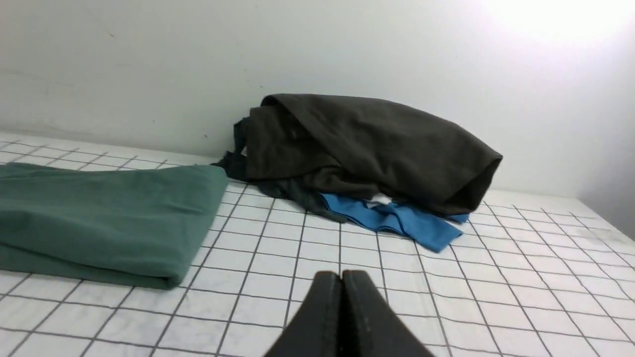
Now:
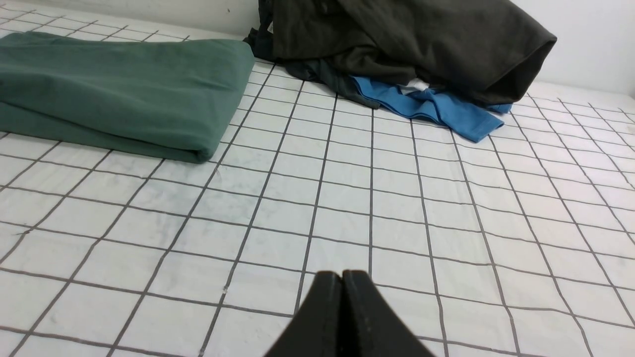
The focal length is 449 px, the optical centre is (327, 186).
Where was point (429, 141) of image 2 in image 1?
[394, 253]
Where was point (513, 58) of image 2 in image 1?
[465, 175]
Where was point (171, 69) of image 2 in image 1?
[147, 195]
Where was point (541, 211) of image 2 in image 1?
[503, 321]
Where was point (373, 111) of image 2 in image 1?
[340, 225]
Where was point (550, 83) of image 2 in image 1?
[504, 190]
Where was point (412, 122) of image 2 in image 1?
[377, 234]
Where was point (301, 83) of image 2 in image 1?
[273, 201]
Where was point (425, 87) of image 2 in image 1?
[388, 201]
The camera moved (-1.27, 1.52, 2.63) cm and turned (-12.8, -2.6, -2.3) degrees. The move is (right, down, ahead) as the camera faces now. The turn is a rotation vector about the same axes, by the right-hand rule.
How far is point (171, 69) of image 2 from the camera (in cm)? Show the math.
Same point in image 1: (147, 195)
Lens distortion: small
With the camera's turn undone = (147, 195) rotated by (12.8, 2.6, 2.3) degrees = (168, 87)
Disparity in y = 87 - 69 = 18 px
Pixels from centre = 87 - 186 = -99 px
Depth = (focal length * move down - pixels from centre * move ahead) / disparity = (449 * 1.52 - (-99) * 2.63) / 18 = (682.48 - (-260.37)) / 18 = 942.85 / 18 = 52.4 cm
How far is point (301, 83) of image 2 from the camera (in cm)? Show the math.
Same point in image 1: (273, 201)
Lens distortion: small
With the camera's turn undone = (273, 201) rotated by (12.8, 2.6, 2.3) degrees = (294, 98)
Disparity in y = 98 - 83 = 15 px
Pixels from centre = 98 - 186 = -88 px
Depth = (focal length * move down - pixels from centre * move ahead) / disparity = (449 * 1.52 - (-88) * 2.63) / 15 = (682.48 - (-231.44)) / 15 = 913.92 / 15 = 60.9 cm
